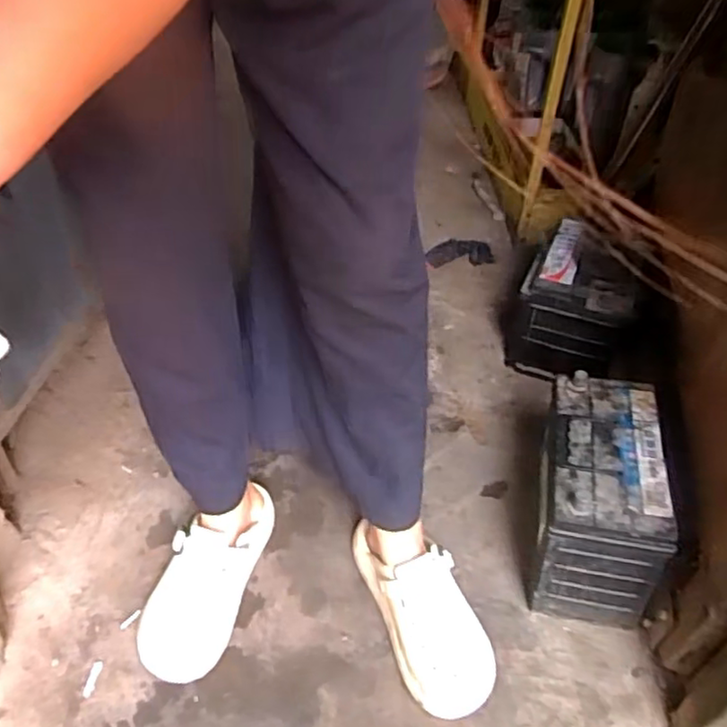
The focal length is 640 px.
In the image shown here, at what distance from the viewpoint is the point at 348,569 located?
836 millimetres

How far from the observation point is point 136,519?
865mm

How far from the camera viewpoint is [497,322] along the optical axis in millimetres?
1238

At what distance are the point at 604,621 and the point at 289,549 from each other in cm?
39.9

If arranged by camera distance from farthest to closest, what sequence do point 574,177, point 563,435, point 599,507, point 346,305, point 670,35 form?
point 574,177 > point 670,35 > point 563,435 > point 599,507 > point 346,305

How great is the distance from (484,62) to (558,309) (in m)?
1.01

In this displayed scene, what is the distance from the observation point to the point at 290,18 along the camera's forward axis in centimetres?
43.7

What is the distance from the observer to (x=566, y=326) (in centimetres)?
104.7

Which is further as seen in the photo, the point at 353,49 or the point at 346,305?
the point at 346,305

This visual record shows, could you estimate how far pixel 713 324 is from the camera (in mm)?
758

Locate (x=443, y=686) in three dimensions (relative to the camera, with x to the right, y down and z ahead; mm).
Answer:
(85, 343, 688)

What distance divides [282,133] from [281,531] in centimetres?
56.7

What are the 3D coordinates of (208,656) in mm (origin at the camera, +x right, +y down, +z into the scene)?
(-174, 329, 723)

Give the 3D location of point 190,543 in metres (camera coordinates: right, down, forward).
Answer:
(-0.206, 0.214, 0.763)

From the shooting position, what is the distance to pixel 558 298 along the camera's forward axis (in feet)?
3.39

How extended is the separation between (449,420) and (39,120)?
80.8 centimetres

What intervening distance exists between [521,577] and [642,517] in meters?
0.22

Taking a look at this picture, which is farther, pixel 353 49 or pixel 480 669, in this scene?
pixel 480 669

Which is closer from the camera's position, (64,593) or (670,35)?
(64,593)

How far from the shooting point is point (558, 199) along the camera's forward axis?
51.10 inches

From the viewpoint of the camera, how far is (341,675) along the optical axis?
73.6cm

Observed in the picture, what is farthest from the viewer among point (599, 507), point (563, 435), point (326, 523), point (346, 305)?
point (326, 523)

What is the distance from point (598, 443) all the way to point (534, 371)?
0.37 meters
